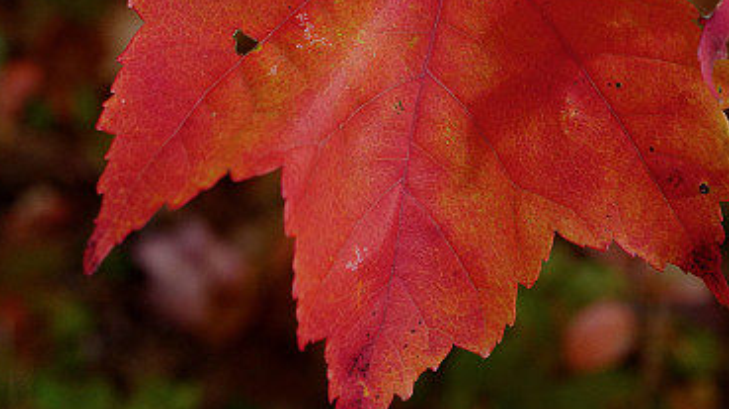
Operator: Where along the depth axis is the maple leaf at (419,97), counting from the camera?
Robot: 15.3 centimetres.
